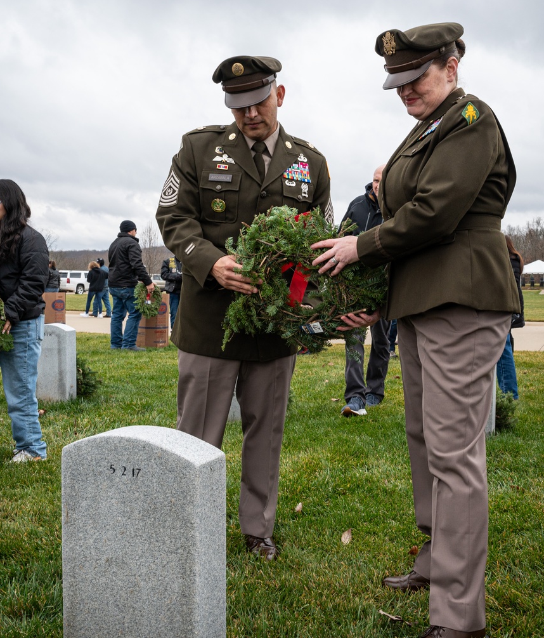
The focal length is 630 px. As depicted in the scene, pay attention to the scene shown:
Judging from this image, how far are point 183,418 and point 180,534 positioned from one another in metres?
1.40

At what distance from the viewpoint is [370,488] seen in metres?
4.66

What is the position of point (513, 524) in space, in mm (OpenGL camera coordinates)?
(1513, -1288, -3975)

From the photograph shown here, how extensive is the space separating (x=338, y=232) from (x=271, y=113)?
836 millimetres

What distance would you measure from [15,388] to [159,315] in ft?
24.5

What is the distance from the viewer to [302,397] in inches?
308

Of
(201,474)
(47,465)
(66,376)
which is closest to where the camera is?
(201,474)

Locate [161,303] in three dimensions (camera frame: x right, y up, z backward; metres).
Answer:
(-2.24, 0.32, -12.66)

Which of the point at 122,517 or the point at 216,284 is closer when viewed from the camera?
the point at 122,517

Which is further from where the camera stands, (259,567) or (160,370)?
(160,370)

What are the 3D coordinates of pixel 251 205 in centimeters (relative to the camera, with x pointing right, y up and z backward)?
(-12, 64, -351)

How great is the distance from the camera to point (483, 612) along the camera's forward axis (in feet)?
8.65

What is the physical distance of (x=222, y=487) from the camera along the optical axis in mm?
2285

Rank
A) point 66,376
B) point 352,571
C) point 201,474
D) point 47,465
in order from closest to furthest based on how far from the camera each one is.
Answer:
1. point 201,474
2. point 352,571
3. point 47,465
4. point 66,376

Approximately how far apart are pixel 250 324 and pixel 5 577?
73.7 inches

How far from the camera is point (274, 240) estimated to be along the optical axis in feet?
10.1

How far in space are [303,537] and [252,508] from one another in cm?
41

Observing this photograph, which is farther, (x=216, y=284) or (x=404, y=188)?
(x=216, y=284)

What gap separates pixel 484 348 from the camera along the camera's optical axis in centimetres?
264

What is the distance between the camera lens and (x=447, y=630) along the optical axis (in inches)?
102

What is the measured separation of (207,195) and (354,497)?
7.81 feet

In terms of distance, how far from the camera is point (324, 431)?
6.16 metres

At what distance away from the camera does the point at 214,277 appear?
130 inches
